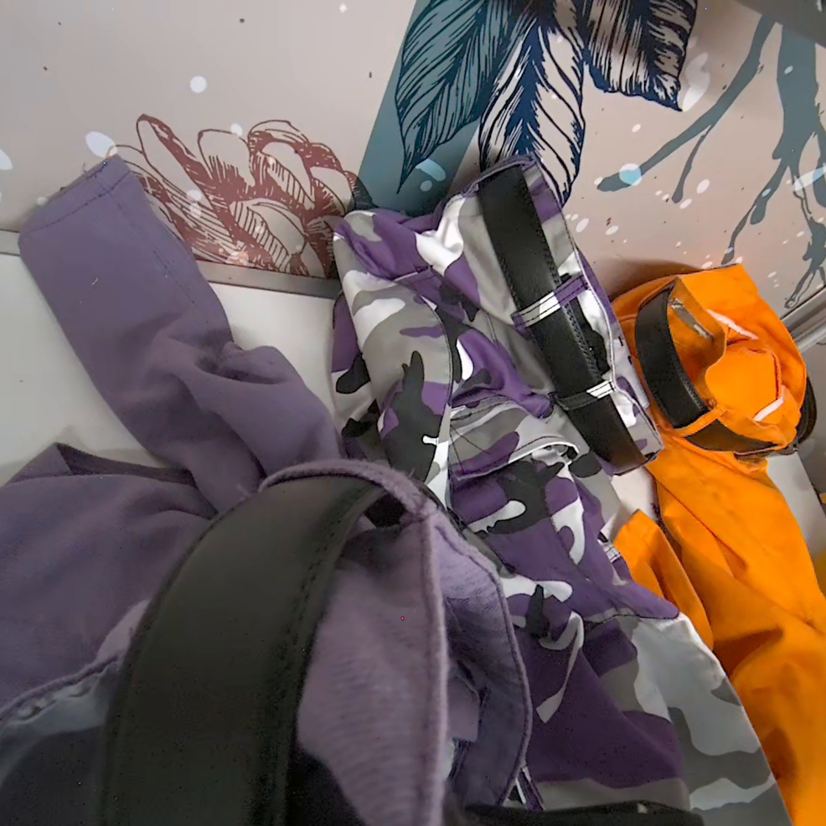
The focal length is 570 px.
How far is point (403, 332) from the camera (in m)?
0.404
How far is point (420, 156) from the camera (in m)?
0.473
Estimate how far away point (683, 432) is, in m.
0.534
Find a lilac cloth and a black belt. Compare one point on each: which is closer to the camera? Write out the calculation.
Lilac cloth: at (2, 590), depth ≈ 31.3 cm
Black belt: at (543, 296), depth ≈ 40.3 cm
Depths: 31.3 < 40.3
Answer: lilac cloth
